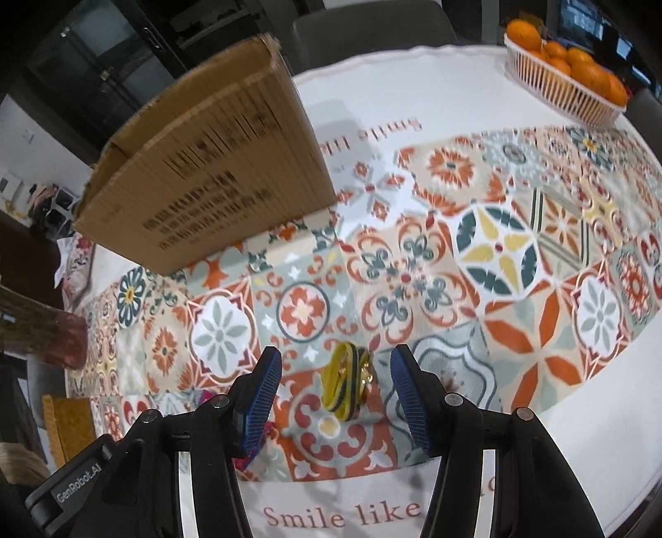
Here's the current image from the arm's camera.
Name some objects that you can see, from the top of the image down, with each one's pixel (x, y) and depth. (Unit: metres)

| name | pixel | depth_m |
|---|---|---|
| brown cardboard box | [229, 153] | 0.147 |
| yellow striped hair tie | [346, 378] | 0.169 |

